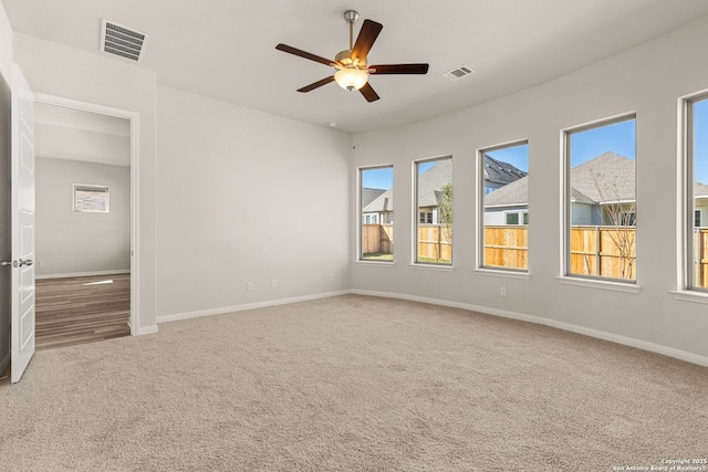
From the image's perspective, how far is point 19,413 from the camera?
2252 mm

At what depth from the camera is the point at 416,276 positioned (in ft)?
19.3

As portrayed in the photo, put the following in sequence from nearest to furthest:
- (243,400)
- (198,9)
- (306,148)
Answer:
(243,400) → (198,9) → (306,148)

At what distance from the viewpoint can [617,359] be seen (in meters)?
3.19

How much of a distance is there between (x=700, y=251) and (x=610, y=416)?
210cm

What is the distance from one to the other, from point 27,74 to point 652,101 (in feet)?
19.4

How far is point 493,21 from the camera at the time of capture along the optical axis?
308cm

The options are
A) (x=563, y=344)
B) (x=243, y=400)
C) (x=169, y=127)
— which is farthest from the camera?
(x=169, y=127)

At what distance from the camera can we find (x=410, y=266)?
19.5 ft

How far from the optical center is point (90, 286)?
716 cm

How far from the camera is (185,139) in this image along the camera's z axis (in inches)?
183

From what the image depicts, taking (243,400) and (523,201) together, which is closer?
(243,400)

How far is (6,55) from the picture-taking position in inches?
118

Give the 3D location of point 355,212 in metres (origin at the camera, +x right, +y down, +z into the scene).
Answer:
(0.03, -0.42, 6.57)

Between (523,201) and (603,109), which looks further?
(523,201)

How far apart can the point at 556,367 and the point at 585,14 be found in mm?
2951

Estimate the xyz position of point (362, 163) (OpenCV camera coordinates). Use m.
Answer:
(0.15, -1.32, 6.51)

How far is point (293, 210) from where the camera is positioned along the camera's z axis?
5.82m

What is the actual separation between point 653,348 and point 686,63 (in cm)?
261

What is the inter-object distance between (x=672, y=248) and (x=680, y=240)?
103mm

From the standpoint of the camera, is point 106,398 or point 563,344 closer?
point 106,398

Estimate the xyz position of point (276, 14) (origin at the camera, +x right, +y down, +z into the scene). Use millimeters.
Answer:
(-650, -1845, 2998)

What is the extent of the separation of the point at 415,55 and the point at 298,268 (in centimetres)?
358
